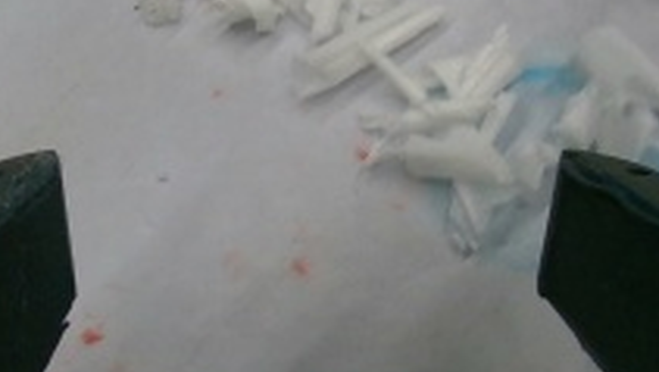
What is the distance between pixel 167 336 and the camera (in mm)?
132

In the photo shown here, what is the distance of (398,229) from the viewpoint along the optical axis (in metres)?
0.137

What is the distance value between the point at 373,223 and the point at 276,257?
21mm

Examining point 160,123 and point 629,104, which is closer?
point 629,104

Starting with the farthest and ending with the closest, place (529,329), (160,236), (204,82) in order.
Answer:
1. (204,82)
2. (160,236)
3. (529,329)

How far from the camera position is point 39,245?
0.093 meters

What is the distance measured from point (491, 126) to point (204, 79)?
7.0cm

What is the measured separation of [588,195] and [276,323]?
6.2 centimetres

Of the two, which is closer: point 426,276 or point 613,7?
point 426,276

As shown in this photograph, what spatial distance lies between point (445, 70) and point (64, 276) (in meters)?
0.094

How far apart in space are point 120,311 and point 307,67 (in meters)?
0.072

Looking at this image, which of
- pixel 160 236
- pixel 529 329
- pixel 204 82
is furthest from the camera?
pixel 204 82

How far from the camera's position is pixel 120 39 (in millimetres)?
183

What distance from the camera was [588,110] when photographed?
141mm

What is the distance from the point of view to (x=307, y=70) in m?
0.164

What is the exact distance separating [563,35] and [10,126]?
137mm

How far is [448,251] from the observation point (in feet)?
0.436

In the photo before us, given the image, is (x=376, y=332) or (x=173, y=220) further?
(x=173, y=220)

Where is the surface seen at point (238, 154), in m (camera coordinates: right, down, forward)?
(-0.021, -0.007, 0.154)

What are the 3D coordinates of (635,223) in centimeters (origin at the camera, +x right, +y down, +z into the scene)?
(3.8, 0.5, 8.8)

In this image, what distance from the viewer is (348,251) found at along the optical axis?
0.136 meters

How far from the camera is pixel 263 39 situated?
0.565 feet

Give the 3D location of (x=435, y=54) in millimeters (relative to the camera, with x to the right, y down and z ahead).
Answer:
(24, -30, 160)
